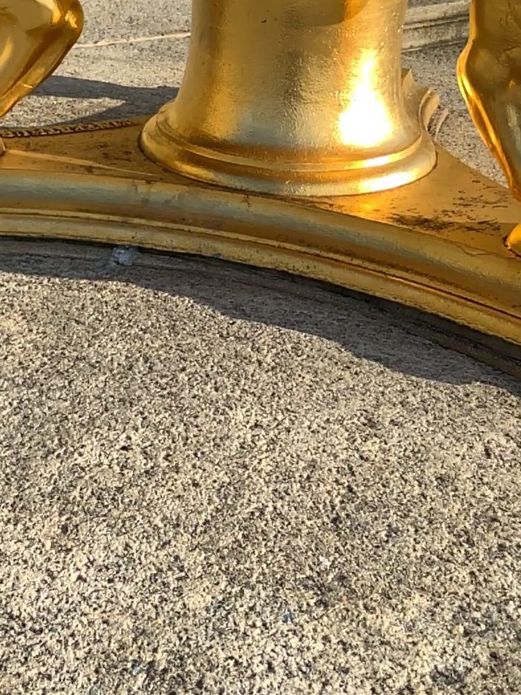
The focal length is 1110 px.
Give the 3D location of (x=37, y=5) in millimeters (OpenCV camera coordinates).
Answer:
(-216, -331, 1063)

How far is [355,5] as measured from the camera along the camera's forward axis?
3.46ft

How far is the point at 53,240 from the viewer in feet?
3.59

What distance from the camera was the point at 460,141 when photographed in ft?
4.71

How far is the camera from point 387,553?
2.36 ft

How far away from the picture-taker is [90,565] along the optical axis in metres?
0.69

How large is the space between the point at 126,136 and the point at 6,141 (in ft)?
0.42

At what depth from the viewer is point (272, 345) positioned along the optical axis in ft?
3.12

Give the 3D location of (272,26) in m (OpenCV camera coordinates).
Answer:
(0.01, -0.31, 1.07)

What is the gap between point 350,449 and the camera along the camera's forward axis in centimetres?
82

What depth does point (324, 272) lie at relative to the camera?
1039 millimetres

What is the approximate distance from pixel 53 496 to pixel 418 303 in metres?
0.40

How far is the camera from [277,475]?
784mm

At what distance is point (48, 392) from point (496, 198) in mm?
477

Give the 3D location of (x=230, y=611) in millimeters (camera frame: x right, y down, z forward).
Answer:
(-18, 156, 660)
